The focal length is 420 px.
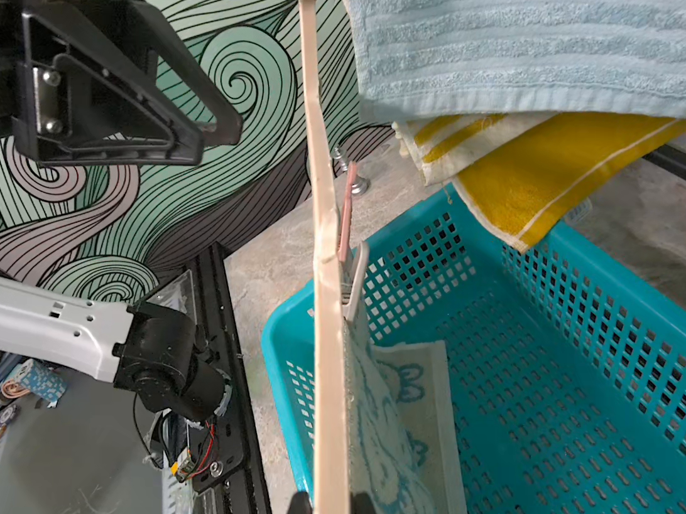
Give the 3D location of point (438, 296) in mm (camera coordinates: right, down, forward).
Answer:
(102, 40, 459)

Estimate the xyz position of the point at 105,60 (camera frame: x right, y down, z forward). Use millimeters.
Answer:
(-99, -76, 175)

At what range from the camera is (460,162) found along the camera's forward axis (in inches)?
12.01

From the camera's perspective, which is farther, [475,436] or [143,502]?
[143,502]

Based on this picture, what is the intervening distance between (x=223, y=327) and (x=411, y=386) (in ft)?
1.000

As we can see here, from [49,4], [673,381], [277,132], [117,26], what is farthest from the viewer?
[277,132]

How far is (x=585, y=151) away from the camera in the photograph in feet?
1.141

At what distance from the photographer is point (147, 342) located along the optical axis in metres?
0.414

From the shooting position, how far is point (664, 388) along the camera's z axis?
28.0cm

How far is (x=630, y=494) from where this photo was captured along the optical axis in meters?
0.300

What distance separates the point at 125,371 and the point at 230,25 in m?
0.440

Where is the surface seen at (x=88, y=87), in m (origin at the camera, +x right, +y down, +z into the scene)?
(-0.114, -0.071, 0.188)

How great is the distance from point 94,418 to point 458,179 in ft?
1.989

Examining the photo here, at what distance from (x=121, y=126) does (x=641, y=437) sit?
15.48 inches

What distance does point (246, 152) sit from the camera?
2.230 ft

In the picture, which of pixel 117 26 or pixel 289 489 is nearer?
pixel 117 26

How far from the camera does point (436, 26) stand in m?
0.238

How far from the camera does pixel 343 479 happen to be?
83mm

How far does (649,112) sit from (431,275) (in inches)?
9.51

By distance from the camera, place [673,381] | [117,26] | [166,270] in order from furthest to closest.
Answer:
[166,270] → [673,381] → [117,26]

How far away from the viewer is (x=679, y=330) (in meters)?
0.253

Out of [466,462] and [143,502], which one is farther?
[143,502]

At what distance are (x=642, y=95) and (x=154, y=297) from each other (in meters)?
0.704
